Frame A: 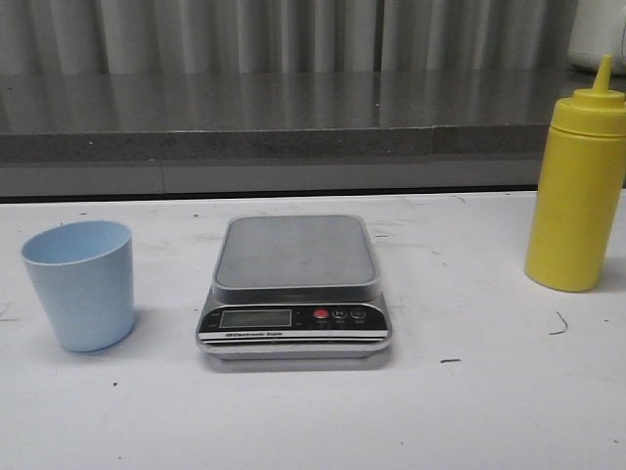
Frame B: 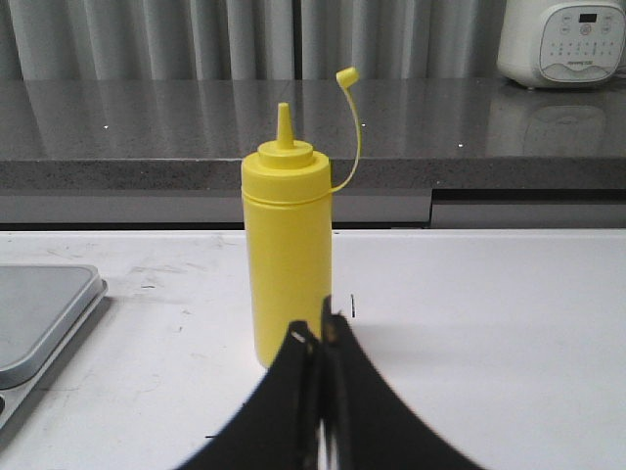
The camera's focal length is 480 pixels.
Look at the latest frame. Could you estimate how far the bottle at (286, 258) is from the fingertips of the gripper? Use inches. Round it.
about 8 inches
